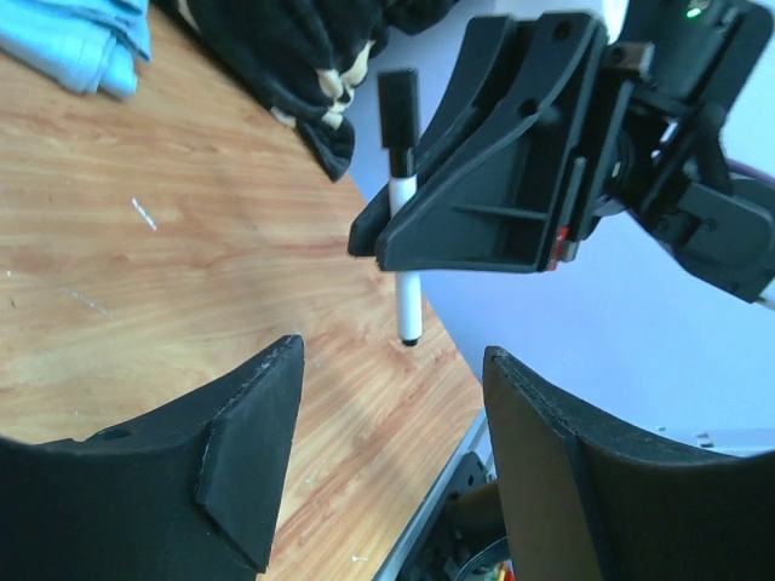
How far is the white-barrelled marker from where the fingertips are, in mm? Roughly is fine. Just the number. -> 77
